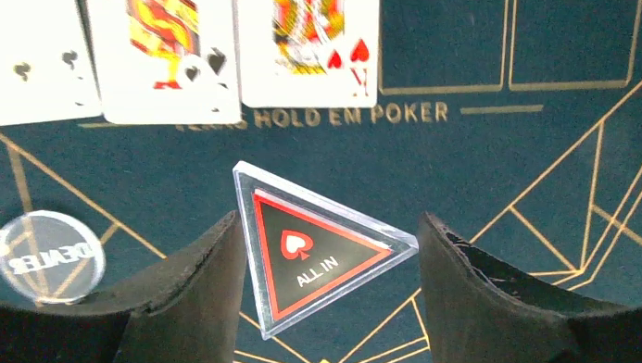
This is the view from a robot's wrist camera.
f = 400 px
the surface at (56, 116) observed depth:
194 mm
the surface at (186, 68) to the surface at (520, 279) dist:
164 mm
the surface at (520, 279) range from camera:
83 mm
